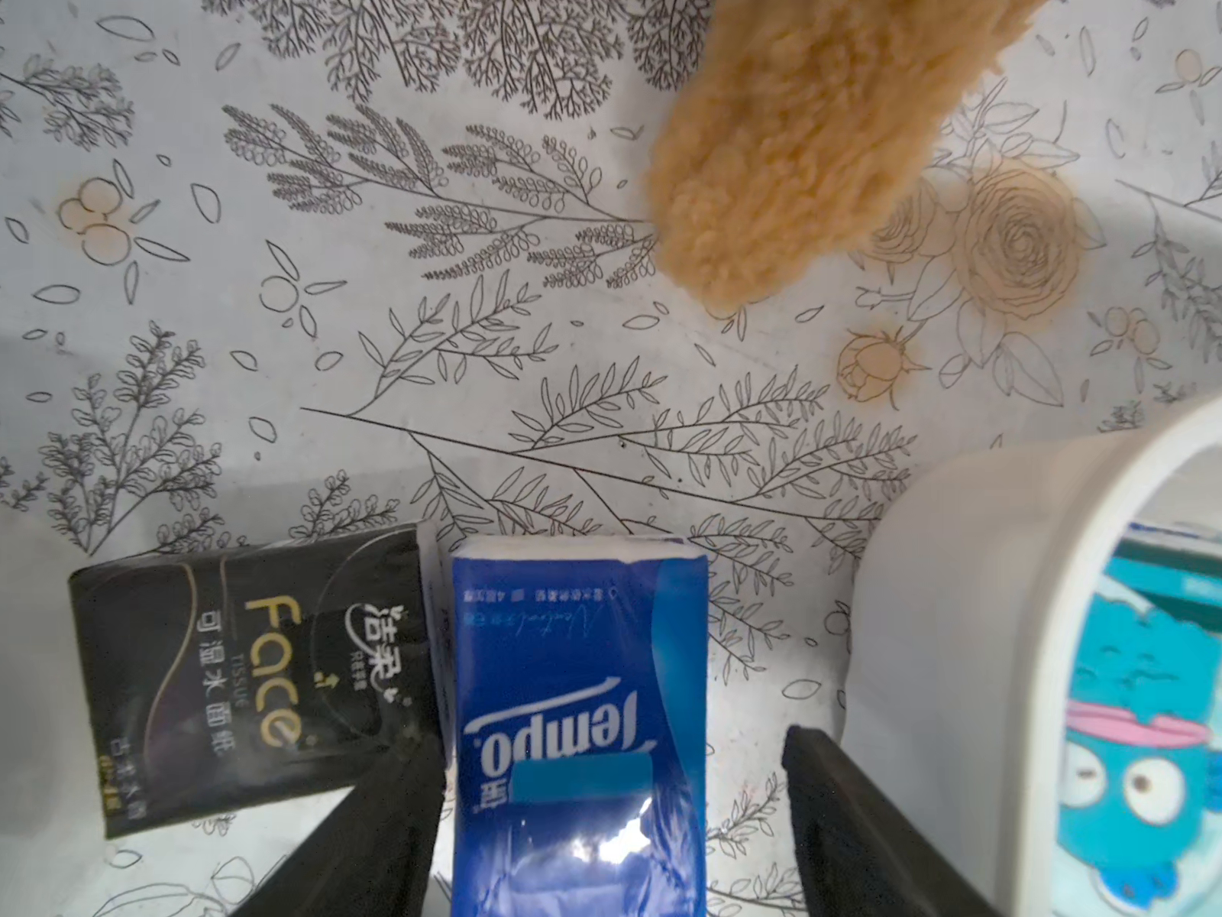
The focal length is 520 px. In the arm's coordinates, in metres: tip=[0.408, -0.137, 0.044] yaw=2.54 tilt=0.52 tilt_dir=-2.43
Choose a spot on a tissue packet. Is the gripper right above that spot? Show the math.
Tissue packet: at (576, 698)
Where the gripper would land: (599, 741)
Offset right in the image: about -0.004 m
Offset up in the image: about 0.008 m
Image right, in the arm's axes = (cos(yaw), sin(yaw)) = (cos(2.54), sin(2.54)) = (-0.824, 0.566)
Image up, in the arm's axes = (-sin(yaw), cos(yaw)) = (-0.566, -0.824)
Move = offset right * image right + offset up * image up = -0.004 * (-0.824, 0.566) + 0.008 * (-0.566, -0.824) = (-0.001, -0.009) m
New position = tip + move = (0.408, -0.137) + (-0.001, -0.009) = (0.407, -0.146) m
Distance to move = sqrt((-0.001)^2 + (-0.009)^2) = 0.009 m
Lined up (within 0.02 m)? 0.009 < 0.02, so yes
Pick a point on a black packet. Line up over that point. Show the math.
Black packet: at (250, 684)
Where the gripper would land: (599, 741)
Offset right in the image: about -0.065 m
Offset up in the image: about 0.011 m
Image right, in the arm's axes = (cos(yaw), sin(yaw)) = (cos(2.54), sin(2.54)) = (-0.824, 0.566)
Image up, in the arm's axes = (-sin(yaw), cos(yaw)) = (-0.566, -0.824)
Move = offset right * image right + offset up * image up = -0.065 * (-0.824, 0.566) + 0.011 * (-0.566, -0.824) = (0.047, -0.046) m
New position = tip + move = (0.408, -0.137) + (0.047, -0.046) = (0.455, -0.183) m
Distance to move = sqrt(0.047^2 + (-0.046)^2) = 0.066 m
Lined up already (within 0.02 m)? 0.066 >= 0.02, so no
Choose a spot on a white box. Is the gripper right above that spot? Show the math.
White box: at (971, 555)
Where the gripper would land: (599, 741)
Offset right in the image: about 0.064 m
Offset up in the image: about 0.034 m
Image right, in the arm's axes = (cos(yaw), sin(yaw)) = (cos(2.54), sin(2.54)) = (-0.824, 0.566)
Image up, in the arm's axes = (-sin(yaw), cos(yaw)) = (-0.566, -0.824)
Move = offset right * image right + offset up * image up = 0.064 * (-0.824, 0.566) + 0.034 * (-0.566, -0.824) = (-0.072, 0.008) m
New position = tip + move = (0.408, -0.137) + (-0.072, 0.008) = (0.336, -0.129) m
Distance to move = sqrt((-0.072)^2 + 0.008^2) = 0.072 m
Lined up (within 0.02 m)? 0.072 >= 0.02, so no
